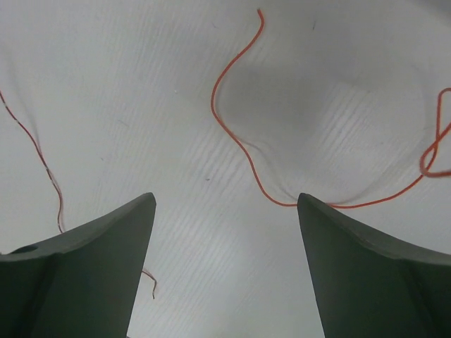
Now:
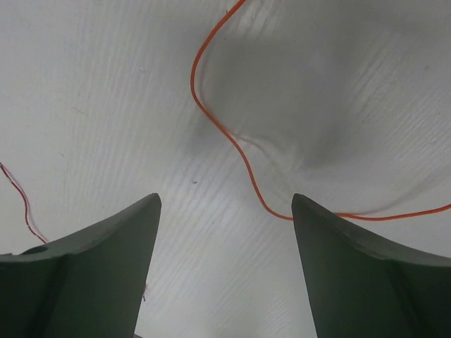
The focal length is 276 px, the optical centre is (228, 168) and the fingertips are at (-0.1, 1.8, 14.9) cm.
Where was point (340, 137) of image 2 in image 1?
[317, 141]
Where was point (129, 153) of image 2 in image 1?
[157, 157]
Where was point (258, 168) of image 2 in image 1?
[258, 164]
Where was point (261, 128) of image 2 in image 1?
[260, 134]
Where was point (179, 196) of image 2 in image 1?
[194, 192]
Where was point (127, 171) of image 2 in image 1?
[153, 172]
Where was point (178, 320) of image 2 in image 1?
[183, 319]
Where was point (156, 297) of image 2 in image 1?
[164, 295]
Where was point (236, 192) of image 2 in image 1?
[241, 185]
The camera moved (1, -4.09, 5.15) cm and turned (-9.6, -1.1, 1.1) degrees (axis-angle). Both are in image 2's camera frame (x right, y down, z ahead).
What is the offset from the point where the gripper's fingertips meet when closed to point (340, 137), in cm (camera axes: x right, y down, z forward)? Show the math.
Match in image 1: (317, 141)
Lens distortion: small
Corrected for the turn = (317, 141) rotated by (9.6, 1.1, -1.1) degrees = (325, 91)
Parallax in y = 91 - 137 = -46 px
Pixels from centre = 91 - 168 = -77 px
Depth = (focal length × move down - pixels from centre × move ahead) / parallax = (276 × (-4.09) - (-77) × 5.15) / (-46) = (-1128.84 - (-396.55)) / (-46) = -732.29 / (-46) = 15.9 cm
Right of the camera = (x - centre x) × depth / focal length = (340 - 228) × 15.9 / 276 = 6.5 cm
Down from the camera = (y - centre y) × depth / focal length = (137 - 168) × 15.9 / 276 = -1.8 cm
Offset = (right, down, depth) - fingertips = (6.5, -1.8, 15.9) - (-0.1, 1.8, 14.9) = (6.6, -3.6, 1.0) cm
Between the fingers? no
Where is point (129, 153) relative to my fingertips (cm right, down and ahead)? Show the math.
Match in image 1: (157, 157)
Lens distortion: small
Corrected for the turn = (157, 157) rotated by (9.6, 1.1, -1.1) degrees = (161, 111)
Parallax in y = 111 - 153 = -42 px
Pixels from centre = 111 - 168 = -57 px
Depth = (focal length × move down - pixels from centre × move ahead) / parallax = (276 × (-4.09) - (-57) × 5.15) / (-42) = (-1128.84 - (-293.55)) / (-42) = -835.29 / (-42) = 19.9 cm
Right of the camera = (x - centre x) × depth / focal length = (129 - 228) × 19.9 / 276 = -7.1 cm
Down from the camera = (y - centre y) × depth / focal length = (153 - 168) × 19.9 / 276 = -1.1 cm
Offset = (right, down, depth) - fingertips = (-7.1, -1.1, 19.9) - (-0.1, 1.8, 14.9) = (-7.0, -2.9, 5.0) cm
Between the fingers? no
